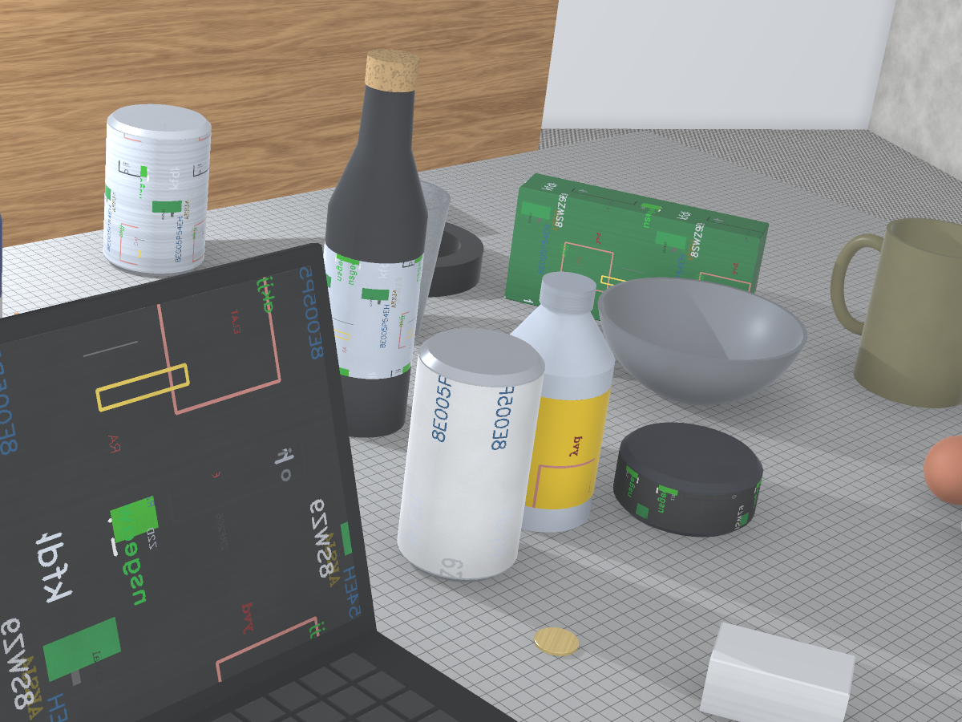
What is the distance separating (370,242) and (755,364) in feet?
0.896

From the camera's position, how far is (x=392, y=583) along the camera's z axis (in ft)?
2.905

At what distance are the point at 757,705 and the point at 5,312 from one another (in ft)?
1.964

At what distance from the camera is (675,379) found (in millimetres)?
1097

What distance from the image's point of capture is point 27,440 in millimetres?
676

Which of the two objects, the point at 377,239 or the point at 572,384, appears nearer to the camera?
the point at 572,384

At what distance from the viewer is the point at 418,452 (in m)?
0.875

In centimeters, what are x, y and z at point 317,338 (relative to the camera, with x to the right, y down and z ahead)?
(-7.7, -1.0, 78.7)

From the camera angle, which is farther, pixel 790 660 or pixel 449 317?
pixel 449 317

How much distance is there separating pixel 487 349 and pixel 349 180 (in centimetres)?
16.7

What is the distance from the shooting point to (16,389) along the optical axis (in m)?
0.671

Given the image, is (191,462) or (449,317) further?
(449,317)

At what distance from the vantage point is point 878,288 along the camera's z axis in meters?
1.177

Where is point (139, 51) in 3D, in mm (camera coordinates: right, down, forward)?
(-294, -266, 1451)

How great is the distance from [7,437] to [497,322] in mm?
594

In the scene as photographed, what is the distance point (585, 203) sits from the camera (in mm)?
1222

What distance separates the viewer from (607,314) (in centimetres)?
116.3
